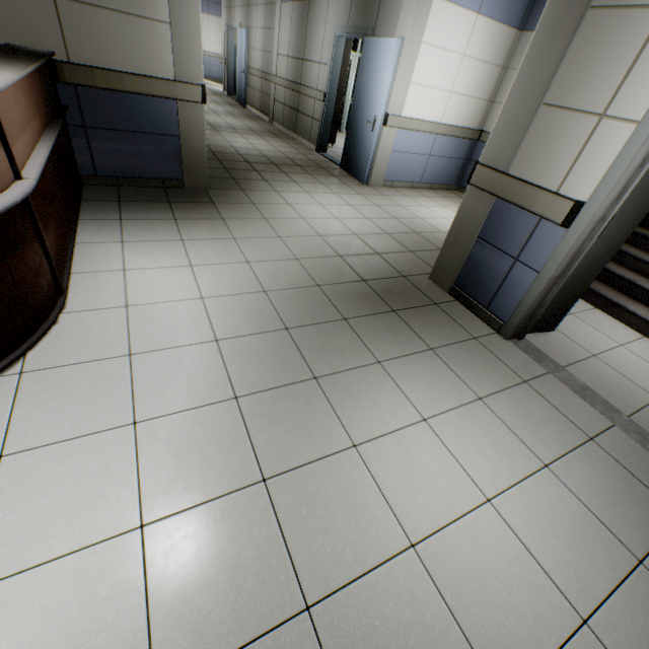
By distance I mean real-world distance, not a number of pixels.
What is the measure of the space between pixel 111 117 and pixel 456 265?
395 centimetres

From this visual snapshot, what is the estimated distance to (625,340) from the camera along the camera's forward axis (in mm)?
3166

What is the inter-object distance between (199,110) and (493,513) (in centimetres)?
465

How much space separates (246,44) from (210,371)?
12015 millimetres

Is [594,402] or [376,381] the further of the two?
[594,402]

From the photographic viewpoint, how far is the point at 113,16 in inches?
121

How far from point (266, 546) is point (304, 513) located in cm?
20

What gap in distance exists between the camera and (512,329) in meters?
2.70

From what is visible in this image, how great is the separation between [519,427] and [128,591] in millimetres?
2136

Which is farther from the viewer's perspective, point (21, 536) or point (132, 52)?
point (132, 52)

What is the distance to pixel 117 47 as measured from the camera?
10.5 ft

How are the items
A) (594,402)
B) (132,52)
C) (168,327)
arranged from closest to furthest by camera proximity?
(168,327)
(594,402)
(132,52)

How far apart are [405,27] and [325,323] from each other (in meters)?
4.97

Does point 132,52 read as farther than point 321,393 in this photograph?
Yes

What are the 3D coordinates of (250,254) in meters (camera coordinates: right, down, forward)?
(-0.72, -0.69, 3.17)

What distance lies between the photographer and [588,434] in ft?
6.89

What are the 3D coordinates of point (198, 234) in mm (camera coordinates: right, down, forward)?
(-1280, -910, 3291)

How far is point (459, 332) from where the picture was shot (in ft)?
9.05

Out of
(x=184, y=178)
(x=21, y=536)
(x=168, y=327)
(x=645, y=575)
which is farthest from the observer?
(x=184, y=178)

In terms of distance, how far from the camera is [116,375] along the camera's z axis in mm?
1807

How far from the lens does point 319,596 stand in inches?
47.7

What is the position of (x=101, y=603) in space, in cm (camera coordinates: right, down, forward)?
(-75, 94, 109)

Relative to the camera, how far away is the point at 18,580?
110 centimetres
